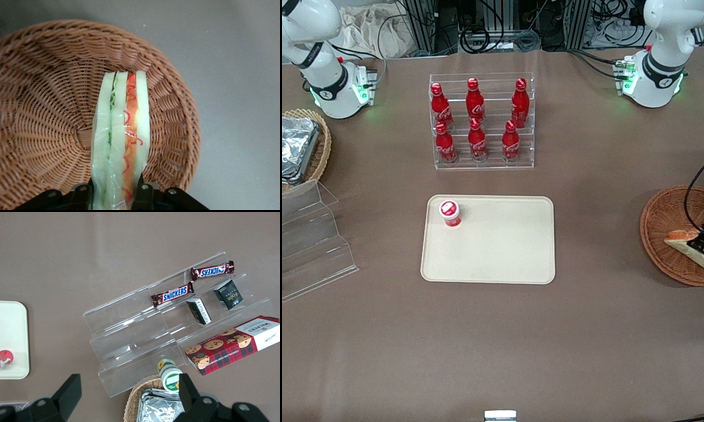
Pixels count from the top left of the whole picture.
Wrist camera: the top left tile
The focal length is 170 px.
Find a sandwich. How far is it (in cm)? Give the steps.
Location: (120, 131)
Endpoints: (91, 139), (149, 141)
Size in pixels = √((149 − 91)² + (141 − 139)²) = 58 px
True size ≈ 4.6 cm
Distance from the camera = focal length × true size / size in pixels = 170 × 4.6 / 58 = 13.5 cm
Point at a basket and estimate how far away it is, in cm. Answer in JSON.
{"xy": [48, 109], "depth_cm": 23.3}
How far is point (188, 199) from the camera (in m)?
0.098
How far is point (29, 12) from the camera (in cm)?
22.8
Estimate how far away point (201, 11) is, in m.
0.245
